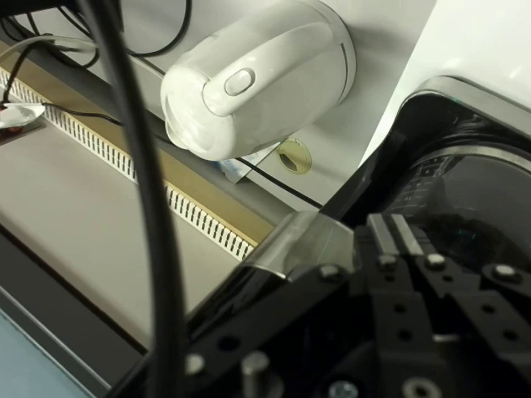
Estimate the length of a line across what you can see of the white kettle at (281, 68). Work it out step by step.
Real size ≈ 26.4 cm
Endpoints: (166, 129), (348, 33)
Apparent size = √((348 - 166)² + (129 - 33)²) = 206 px
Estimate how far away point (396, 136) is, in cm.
36.7
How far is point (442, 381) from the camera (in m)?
0.073
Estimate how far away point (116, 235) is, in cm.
66.3
